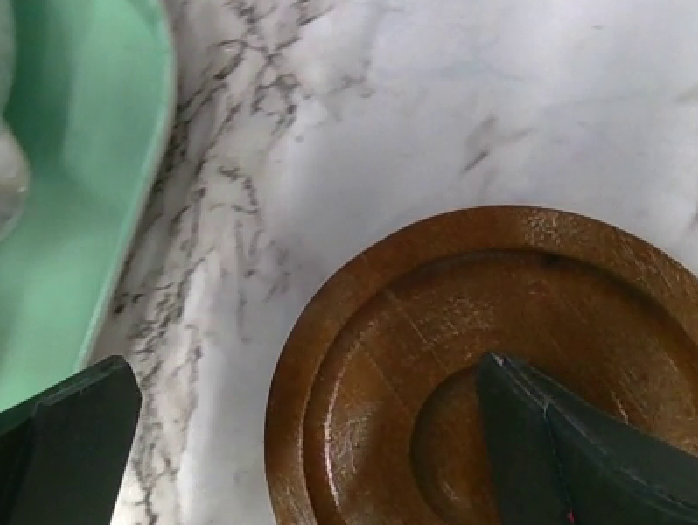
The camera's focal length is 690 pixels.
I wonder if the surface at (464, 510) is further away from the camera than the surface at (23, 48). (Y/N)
N.

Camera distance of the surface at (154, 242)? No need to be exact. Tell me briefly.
Somewhere near 7 inches.

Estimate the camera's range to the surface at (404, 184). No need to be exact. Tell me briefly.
About 6 inches.

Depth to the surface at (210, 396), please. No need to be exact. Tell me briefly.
Depth: 7 inches.

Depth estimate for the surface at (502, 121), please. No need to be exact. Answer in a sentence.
It's about 6 inches away.

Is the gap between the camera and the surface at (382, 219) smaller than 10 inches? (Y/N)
Y.

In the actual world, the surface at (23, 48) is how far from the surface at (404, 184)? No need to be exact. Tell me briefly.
5 inches or so.

